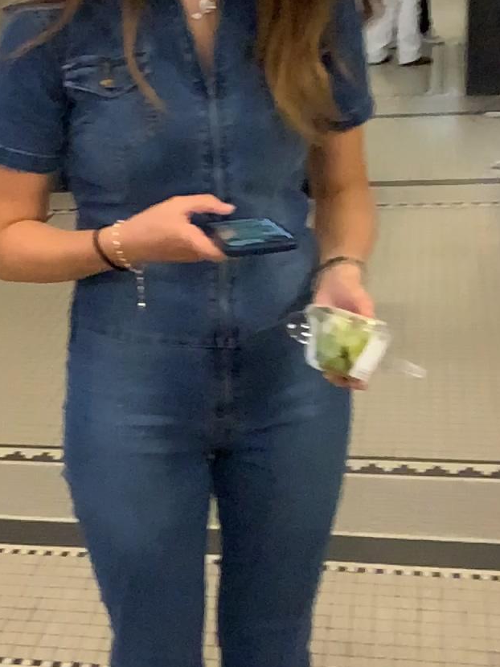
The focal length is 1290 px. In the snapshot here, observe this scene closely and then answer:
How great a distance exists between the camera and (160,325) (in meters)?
1.46

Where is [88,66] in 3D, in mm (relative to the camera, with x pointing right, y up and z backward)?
(-178, 294, -1402)

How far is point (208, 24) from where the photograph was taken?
1418mm

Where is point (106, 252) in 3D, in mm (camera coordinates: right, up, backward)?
(-158, 88, -1406)

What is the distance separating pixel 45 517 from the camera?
3.12 m

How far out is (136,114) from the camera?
1.39 m

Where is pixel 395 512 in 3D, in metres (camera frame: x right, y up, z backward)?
(0.34, -0.42, -3.08)

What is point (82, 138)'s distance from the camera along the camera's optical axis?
143 centimetres

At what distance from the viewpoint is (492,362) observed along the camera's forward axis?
3.94 metres

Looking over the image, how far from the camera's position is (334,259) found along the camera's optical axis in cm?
156

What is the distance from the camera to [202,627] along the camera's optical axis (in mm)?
1770

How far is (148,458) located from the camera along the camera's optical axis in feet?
4.95
